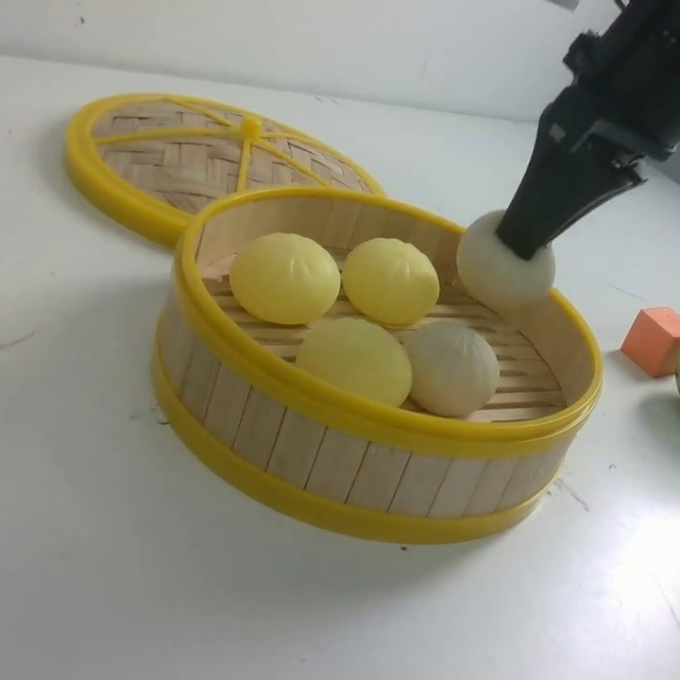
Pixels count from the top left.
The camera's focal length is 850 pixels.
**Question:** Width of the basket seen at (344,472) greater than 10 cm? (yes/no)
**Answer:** Yes

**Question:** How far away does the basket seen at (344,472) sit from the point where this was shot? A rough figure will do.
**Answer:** 0.36 m

